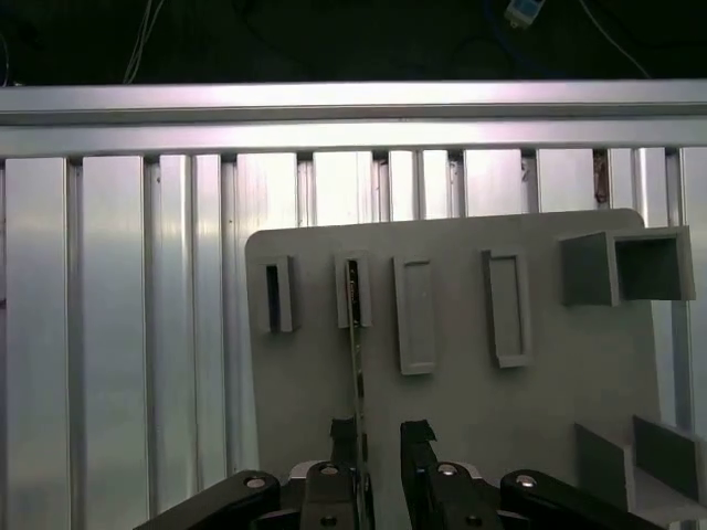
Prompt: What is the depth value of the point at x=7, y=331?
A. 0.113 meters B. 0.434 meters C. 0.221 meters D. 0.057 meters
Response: C

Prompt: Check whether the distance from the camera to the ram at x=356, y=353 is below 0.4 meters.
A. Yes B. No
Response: A

